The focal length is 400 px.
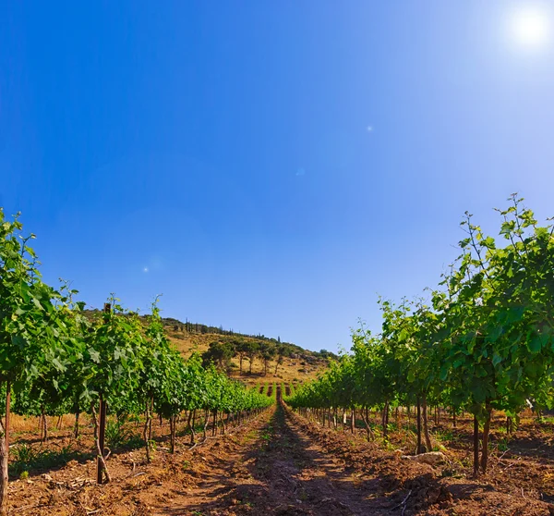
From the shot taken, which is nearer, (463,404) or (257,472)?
(463,404)

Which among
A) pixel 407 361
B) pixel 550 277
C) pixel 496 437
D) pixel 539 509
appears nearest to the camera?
pixel 550 277

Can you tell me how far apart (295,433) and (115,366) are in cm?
2382

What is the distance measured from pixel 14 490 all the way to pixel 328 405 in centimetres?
2315

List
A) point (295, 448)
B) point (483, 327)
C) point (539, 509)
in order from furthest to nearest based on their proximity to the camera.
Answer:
1. point (295, 448)
2. point (539, 509)
3. point (483, 327)

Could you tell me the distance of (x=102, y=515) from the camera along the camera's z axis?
20.7ft

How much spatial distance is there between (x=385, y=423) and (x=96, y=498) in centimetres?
1193

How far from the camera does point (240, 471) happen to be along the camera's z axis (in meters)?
11.7

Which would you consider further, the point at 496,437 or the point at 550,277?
the point at 496,437

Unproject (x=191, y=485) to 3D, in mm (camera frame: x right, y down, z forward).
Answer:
(-2159, 5754, 10141)

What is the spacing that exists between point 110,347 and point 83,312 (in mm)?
1107

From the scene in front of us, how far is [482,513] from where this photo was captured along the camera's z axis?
5.99 meters

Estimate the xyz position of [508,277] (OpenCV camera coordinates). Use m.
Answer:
(2.54, 0.22, 4.40)

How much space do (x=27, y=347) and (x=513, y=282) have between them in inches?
218

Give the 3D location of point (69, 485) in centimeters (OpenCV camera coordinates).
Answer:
(-469, 515, 908)

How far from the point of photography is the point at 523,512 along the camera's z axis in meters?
5.71

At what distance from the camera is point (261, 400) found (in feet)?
181

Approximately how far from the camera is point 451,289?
6.93 m

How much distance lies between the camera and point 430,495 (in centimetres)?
730

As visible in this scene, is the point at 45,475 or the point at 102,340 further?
the point at 45,475

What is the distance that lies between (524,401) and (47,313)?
6756 mm

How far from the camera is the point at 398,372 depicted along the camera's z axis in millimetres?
12211

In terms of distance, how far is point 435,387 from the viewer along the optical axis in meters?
7.91
